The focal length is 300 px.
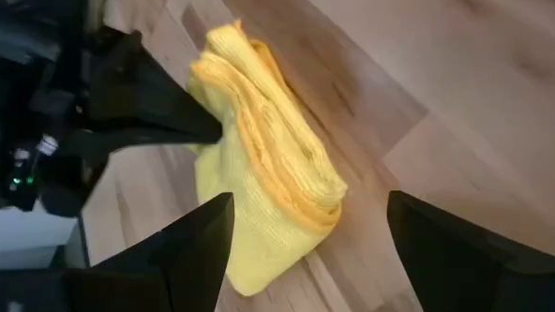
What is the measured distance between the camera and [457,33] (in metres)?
0.122

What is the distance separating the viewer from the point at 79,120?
168 mm

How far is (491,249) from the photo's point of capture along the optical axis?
0.211 ft

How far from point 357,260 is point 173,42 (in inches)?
9.90

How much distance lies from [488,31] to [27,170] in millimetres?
228

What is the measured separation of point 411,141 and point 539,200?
49 millimetres

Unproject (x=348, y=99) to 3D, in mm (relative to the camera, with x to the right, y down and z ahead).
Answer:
(36, -29, 154)

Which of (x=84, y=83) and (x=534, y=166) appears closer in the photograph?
(x=534, y=166)

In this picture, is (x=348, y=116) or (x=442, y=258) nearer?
(x=442, y=258)

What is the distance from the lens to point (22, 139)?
0.154m

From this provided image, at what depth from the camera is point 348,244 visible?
5.86 inches

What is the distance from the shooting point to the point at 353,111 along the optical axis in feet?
0.498

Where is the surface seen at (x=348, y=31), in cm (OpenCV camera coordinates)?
(3.7, -6.5, 15.7)

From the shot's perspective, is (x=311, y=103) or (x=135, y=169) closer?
(x=311, y=103)

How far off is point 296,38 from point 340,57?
0.119 ft

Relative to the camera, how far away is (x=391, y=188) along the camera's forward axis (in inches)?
5.36

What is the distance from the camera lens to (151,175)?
294mm

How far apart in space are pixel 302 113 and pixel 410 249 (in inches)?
4.03

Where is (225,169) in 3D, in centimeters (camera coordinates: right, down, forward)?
(-2.9, 0.7, 17.0)

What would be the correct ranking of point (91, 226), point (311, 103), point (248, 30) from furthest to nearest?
point (91, 226), point (248, 30), point (311, 103)

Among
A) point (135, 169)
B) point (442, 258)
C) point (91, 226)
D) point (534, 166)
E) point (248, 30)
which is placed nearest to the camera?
point (442, 258)

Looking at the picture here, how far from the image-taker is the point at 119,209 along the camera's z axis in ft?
1.112

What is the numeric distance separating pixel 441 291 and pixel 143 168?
29.0cm
